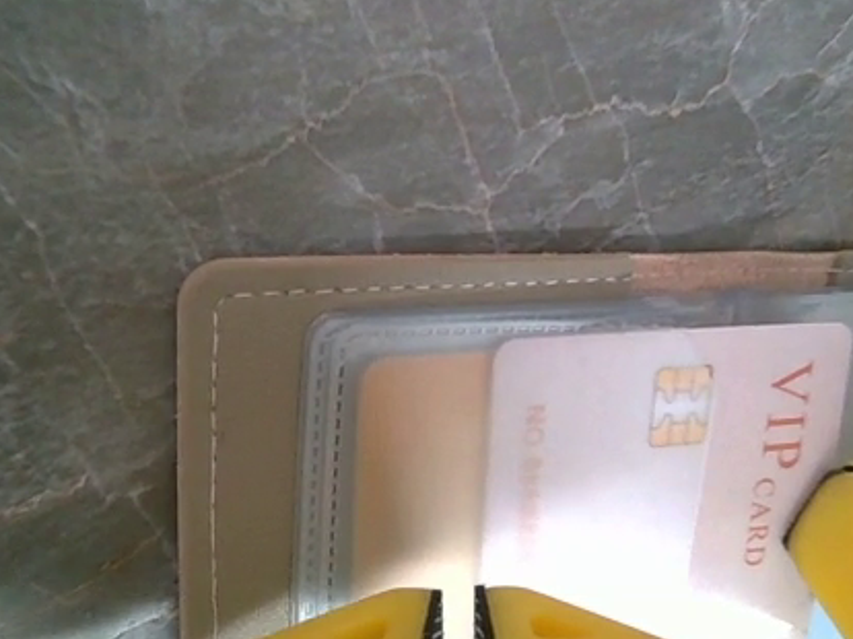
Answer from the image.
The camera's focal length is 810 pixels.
**If you swept your gaze across the photo from one side edge to the other, which edge, left or right, should you start from to reach the card holder at (242,448) as late as possible?**
right

**Scanning this image left to right, as in English, would you reach the card holder at (242,448) after or before the centre?**
before

